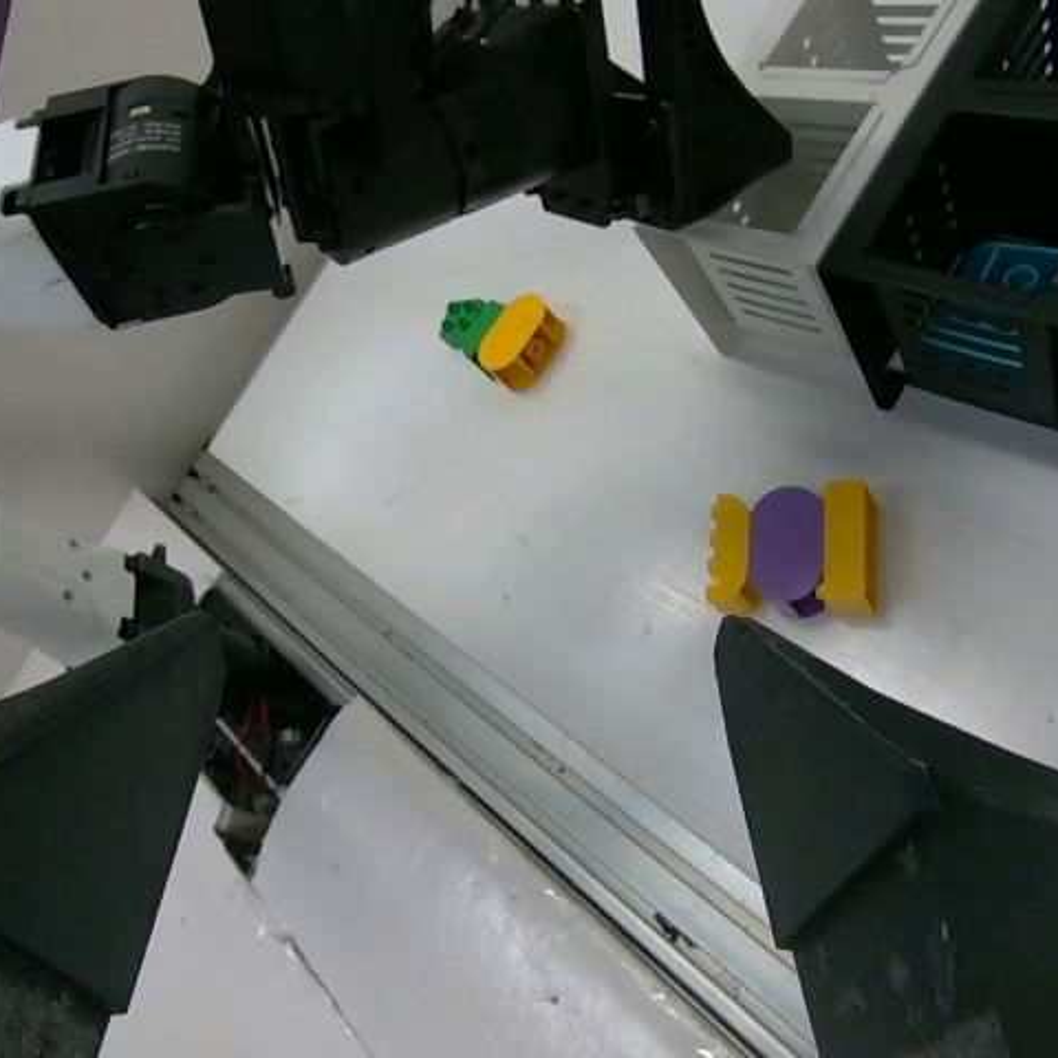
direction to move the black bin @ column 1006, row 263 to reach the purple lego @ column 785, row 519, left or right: left
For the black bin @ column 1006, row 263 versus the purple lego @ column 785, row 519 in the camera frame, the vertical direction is up.
